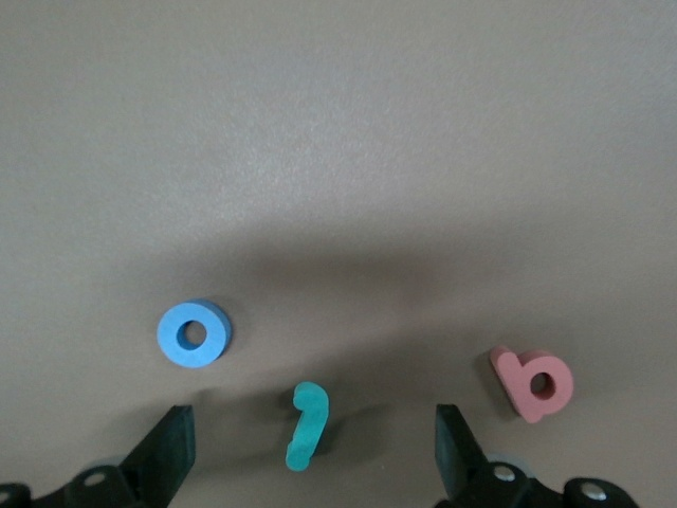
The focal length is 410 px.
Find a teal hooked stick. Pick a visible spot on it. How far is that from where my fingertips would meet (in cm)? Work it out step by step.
Where the fingertips would meet: pixel (316, 413), depth ≈ 16.4 cm
Teal hooked stick: pixel (307, 424), depth ≈ 15.7 cm
Ahead = object depth - fingertip depth = 15.7 - 16.4 = -0.7 cm
Right of the fingertips ≈ -0.3 cm
Down from the fingertips ≈ 0.2 cm
Total distance = √(ahead² + right² + down²) = √((-0.7)² + (-0.3)² + 0.2²) = 0.8 cm
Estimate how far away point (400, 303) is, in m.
0.161
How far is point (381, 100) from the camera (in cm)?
15.2
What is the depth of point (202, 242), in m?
0.155
